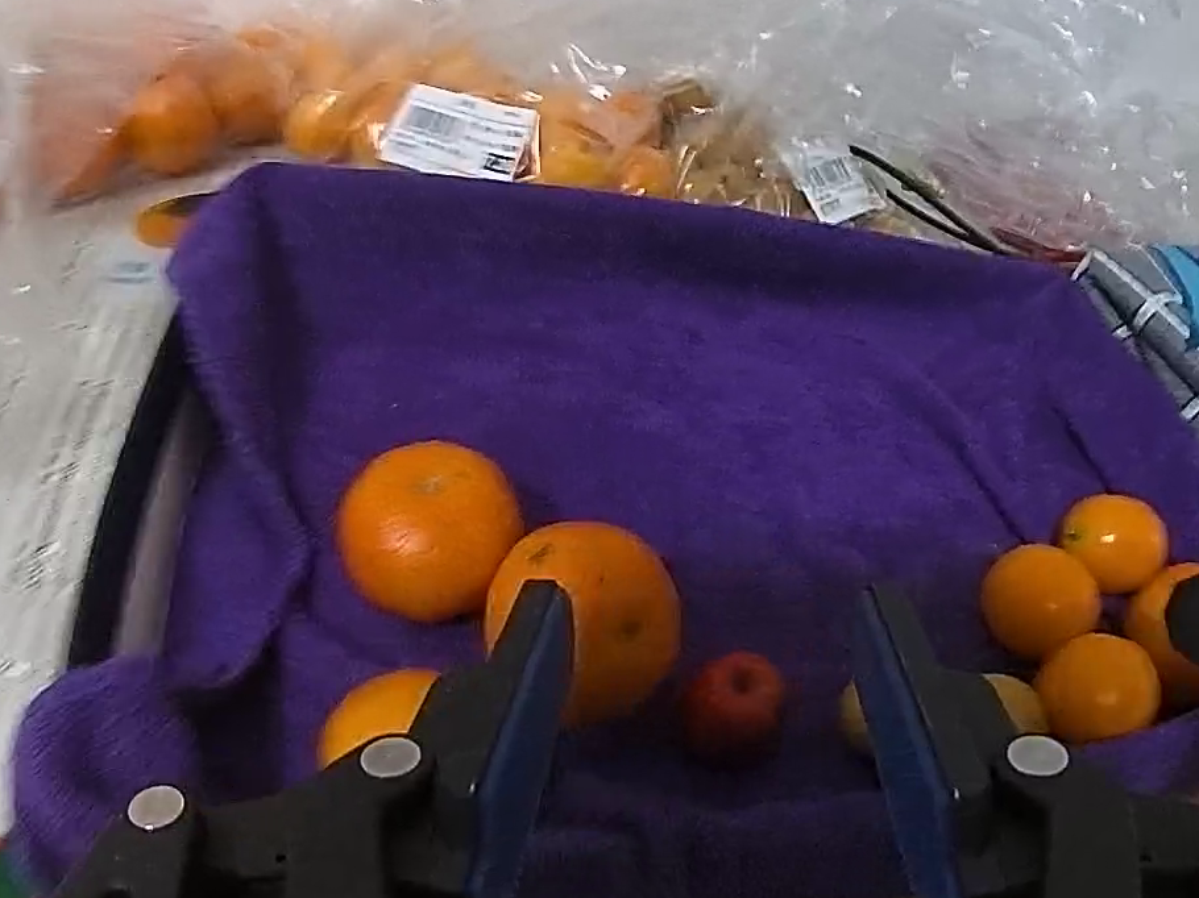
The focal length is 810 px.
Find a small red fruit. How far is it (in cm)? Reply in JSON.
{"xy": [733, 703], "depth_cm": 15.8}
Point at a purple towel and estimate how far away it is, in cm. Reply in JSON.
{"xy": [672, 379], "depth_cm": 25.6}
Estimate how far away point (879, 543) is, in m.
0.227
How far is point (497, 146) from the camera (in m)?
0.295
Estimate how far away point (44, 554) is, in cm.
14.6
